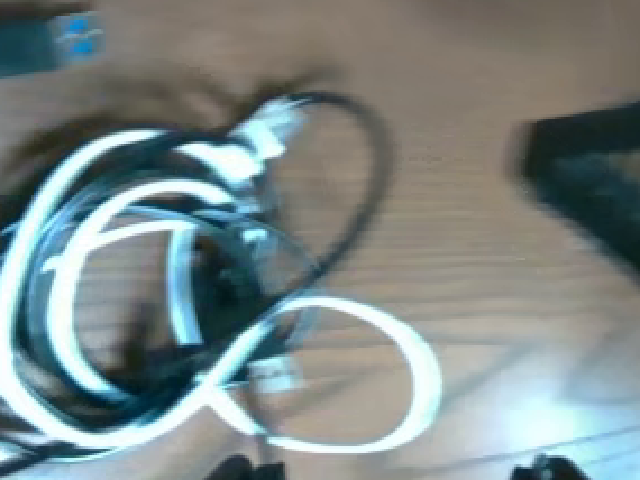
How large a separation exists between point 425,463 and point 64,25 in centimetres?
24.4

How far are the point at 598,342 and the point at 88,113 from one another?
30.7 cm

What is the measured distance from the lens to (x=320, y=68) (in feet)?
0.869

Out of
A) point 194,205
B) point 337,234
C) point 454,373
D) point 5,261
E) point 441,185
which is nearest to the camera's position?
point 5,261

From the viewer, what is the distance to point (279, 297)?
0.867 ft

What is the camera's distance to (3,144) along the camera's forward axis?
0.702ft

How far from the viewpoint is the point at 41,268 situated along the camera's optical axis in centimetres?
22.1

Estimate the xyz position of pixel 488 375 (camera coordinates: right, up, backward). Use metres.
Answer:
(0.084, -0.067, -0.356)

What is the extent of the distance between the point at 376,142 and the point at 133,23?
102 millimetres

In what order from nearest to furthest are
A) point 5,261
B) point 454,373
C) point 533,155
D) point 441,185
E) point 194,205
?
point 533,155, point 5,261, point 194,205, point 441,185, point 454,373

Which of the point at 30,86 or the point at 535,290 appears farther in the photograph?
the point at 535,290

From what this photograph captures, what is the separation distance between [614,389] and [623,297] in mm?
60

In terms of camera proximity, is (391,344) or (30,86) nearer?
(30,86)

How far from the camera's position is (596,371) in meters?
0.412

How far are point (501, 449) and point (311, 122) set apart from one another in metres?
0.212

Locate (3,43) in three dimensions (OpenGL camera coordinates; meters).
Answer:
(-0.084, 0.052, -0.204)

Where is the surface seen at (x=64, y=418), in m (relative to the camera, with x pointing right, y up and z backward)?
(-0.075, -0.053, -0.224)

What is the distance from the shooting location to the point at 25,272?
0.211 m

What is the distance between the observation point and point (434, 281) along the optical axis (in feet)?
1.051

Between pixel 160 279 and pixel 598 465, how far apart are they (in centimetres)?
32.0

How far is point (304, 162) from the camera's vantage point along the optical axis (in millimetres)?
270

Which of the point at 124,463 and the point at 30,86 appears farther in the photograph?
the point at 124,463

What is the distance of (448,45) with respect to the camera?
0.970 ft
